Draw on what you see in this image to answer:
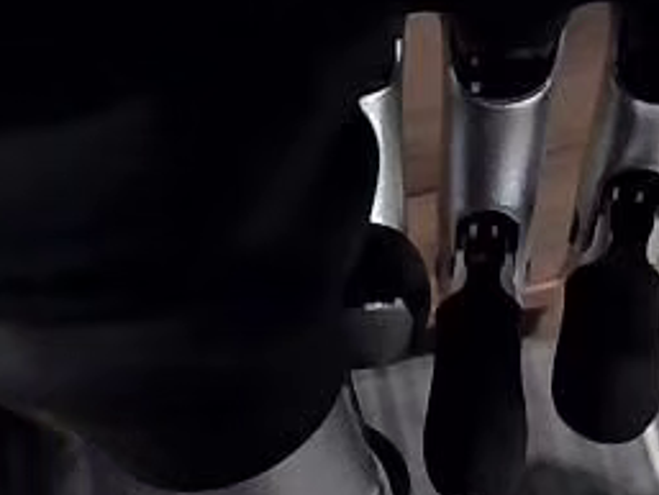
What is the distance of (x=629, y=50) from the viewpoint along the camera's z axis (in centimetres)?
11.4

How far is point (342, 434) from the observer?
0.126 metres

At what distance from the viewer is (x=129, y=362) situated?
0.083 m

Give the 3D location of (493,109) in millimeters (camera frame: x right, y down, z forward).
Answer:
(24, -20, 119)

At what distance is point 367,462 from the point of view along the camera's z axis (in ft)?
0.495

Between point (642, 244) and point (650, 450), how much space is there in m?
0.530

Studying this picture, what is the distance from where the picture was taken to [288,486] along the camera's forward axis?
12.1 cm

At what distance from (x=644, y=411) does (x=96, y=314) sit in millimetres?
87

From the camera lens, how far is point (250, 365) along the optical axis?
91 millimetres

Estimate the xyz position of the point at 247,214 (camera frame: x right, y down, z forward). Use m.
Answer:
(-0.007, -0.003, 0.072)

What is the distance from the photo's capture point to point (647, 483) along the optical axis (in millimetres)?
581

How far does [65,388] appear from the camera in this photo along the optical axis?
8.4 centimetres

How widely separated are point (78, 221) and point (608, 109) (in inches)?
3.45

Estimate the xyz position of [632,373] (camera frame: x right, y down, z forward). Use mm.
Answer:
(48, 20, 120)

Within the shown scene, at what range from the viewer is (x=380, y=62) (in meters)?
0.073
